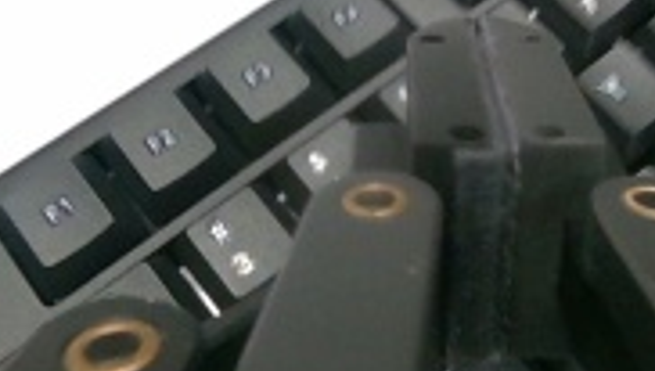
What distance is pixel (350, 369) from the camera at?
I'd estimate 5.7 cm.
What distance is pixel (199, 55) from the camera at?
I'd estimate 13.4 cm.
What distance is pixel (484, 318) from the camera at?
I'd estimate 8.7 cm.
